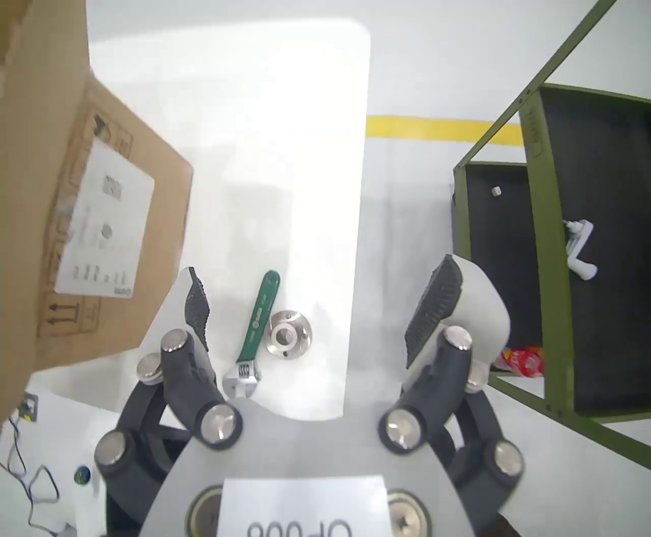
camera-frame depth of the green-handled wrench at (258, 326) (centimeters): 28.6
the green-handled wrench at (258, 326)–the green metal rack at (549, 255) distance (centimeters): 52.8
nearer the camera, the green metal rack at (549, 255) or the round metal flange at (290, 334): round metal flange
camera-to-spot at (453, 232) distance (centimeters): 91.3
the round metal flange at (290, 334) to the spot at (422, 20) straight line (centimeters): 154.0
